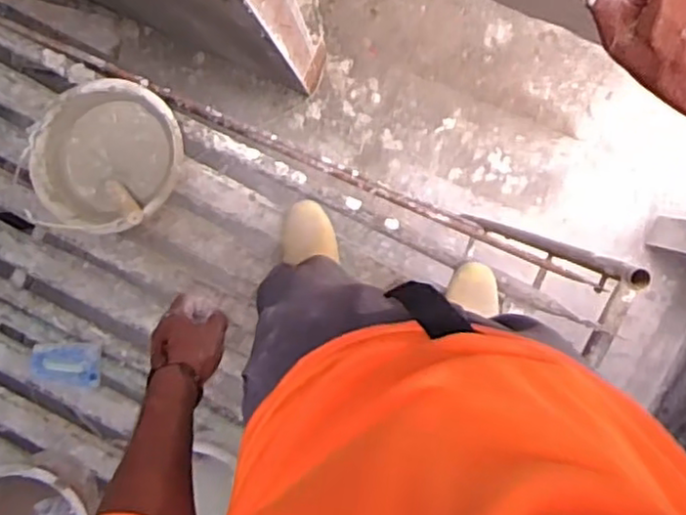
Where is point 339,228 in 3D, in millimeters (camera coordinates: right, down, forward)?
(-9, -61, 1389)

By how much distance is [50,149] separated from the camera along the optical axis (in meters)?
1.222

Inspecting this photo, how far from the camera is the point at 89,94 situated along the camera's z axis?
1191 millimetres

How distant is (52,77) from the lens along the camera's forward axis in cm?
140.8

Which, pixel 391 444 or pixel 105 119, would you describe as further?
pixel 105 119

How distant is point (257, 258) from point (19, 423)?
0.667m

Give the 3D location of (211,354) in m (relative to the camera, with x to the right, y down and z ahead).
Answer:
(-0.136, 0.099, 0.699)

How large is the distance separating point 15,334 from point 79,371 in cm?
18.2

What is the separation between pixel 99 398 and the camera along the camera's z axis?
154.7cm

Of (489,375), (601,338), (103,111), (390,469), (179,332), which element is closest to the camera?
(390,469)

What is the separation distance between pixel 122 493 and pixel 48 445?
1.098m

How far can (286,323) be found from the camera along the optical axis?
67.4 centimetres

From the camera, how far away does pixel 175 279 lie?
144.1 centimetres

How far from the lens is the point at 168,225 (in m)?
1.417

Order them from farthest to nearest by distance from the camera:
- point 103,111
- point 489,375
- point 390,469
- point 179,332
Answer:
point 103,111 → point 179,332 → point 489,375 → point 390,469

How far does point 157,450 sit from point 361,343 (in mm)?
199

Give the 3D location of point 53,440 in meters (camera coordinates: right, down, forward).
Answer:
(-0.653, 0.411, 1.515)

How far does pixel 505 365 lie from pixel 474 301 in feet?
3.006

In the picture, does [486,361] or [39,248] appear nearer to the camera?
[486,361]

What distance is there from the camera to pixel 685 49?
33.4 cm

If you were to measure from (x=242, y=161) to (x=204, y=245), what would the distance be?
195 mm

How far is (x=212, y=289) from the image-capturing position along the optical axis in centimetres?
143.8

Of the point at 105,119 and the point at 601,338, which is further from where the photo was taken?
the point at 601,338
